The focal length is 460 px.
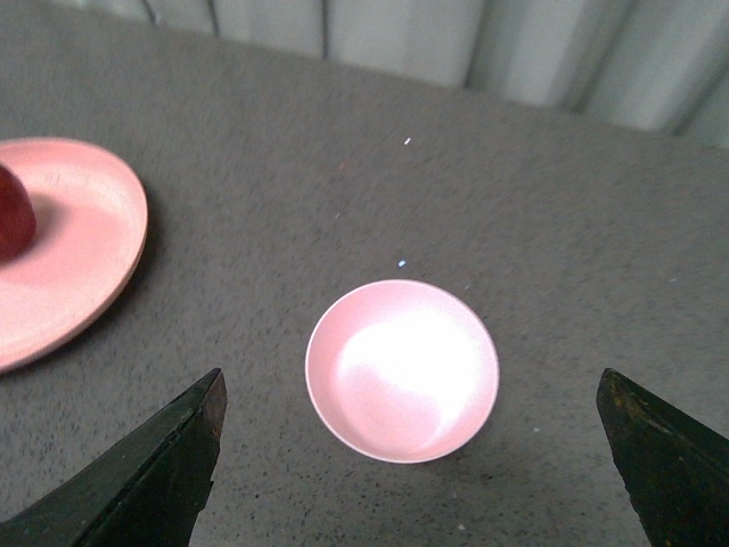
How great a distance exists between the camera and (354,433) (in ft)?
0.974

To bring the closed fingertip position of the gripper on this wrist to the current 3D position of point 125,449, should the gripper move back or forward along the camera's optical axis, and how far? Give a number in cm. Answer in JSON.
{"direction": "back", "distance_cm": 2.7}

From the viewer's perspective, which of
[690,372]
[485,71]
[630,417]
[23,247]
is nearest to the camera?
[630,417]

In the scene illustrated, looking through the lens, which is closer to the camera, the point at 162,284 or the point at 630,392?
the point at 630,392

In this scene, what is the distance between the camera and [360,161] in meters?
0.444

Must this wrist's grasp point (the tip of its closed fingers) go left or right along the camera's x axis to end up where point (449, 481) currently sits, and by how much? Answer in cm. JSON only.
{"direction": "right", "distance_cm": 4.6}

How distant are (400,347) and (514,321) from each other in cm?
9.3

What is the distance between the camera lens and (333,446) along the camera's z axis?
0.301 meters

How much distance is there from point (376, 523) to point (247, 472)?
0.088 metres

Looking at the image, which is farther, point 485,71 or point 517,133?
point 485,71

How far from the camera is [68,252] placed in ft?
1.219

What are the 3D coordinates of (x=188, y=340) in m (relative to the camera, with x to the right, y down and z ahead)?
(-0.131, 0.045, 0.336)

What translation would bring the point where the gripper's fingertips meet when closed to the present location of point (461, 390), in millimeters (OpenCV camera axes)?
(58, 53, 208)

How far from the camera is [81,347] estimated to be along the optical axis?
331mm

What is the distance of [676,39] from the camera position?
1.437ft

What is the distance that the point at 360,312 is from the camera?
0.321 meters

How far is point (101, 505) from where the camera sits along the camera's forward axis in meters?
0.063

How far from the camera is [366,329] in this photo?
331mm

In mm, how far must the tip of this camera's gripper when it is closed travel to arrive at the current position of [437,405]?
226

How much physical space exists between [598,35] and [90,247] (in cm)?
52.8

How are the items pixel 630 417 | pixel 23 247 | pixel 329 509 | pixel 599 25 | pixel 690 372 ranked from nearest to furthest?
pixel 630 417
pixel 329 509
pixel 690 372
pixel 23 247
pixel 599 25

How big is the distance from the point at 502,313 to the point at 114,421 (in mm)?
290

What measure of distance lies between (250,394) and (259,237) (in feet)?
0.452

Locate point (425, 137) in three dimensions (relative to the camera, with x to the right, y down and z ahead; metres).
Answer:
(0.062, -0.146, 0.466)

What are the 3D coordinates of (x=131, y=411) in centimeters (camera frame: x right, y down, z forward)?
(-16.0, 9.1, 30.8)

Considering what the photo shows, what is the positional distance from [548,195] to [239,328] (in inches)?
11.96
